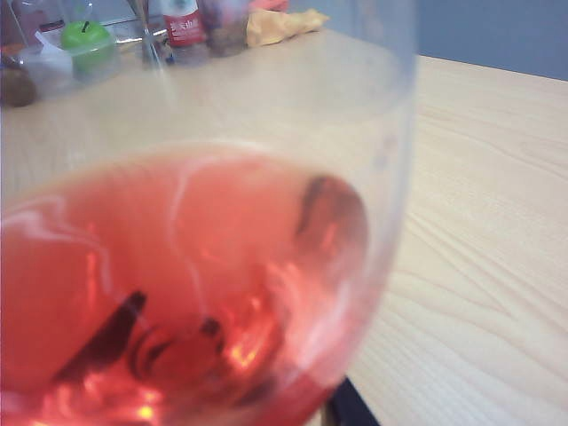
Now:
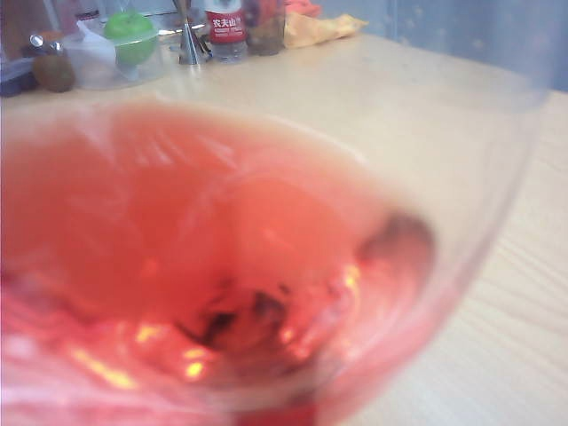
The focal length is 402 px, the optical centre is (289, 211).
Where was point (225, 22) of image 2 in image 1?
[182, 25]
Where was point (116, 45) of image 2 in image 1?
[73, 55]
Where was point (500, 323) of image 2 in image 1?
[418, 317]
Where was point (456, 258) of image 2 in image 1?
[384, 251]
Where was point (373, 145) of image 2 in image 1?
[321, 139]
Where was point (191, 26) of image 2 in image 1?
[153, 31]
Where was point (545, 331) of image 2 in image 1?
[463, 323]
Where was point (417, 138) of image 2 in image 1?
[366, 130]
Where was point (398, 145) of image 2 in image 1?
[346, 138]
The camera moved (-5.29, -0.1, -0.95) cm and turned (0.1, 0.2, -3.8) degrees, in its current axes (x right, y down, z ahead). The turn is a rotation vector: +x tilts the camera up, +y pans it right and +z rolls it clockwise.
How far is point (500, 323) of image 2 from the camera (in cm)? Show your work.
In image 1: (418, 317)
Lens distortion: small
With the camera's turn undone = (418, 317) rotated by (-0.1, -0.2, 3.8) degrees = (409, 326)
Disparity in x = 409 − 500 = -91 px
Pixels from centre = 409 − 289 = 120 px
Depth = (focal length × move right − pixels from centre × move ahead) / disparity = (402 × (-5.29) − 120 × (-0.95)) / (-91) = (-2126.58 − (-114)) / (-91) = -2012.58 / (-91) = 22.1 cm
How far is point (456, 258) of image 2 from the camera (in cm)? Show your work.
In image 1: (384, 251)
Lens distortion: small
With the camera's turn undone = (384, 251) rotated by (-0.1, -0.2, 3.8) degrees = (380, 258)
Disparity in x = 380 − 456 = -76 px
Pixels from centre = 380 − 289 = 91 px
Depth = (focal length × move right − pixels from centre × move ahead) / disparity = (402 × (-5.29) − 91 × (-0.95)) / (-76) = (-2126.58 − (-86.45)) / (-76) = -2040.13 / (-76) = 26.8 cm
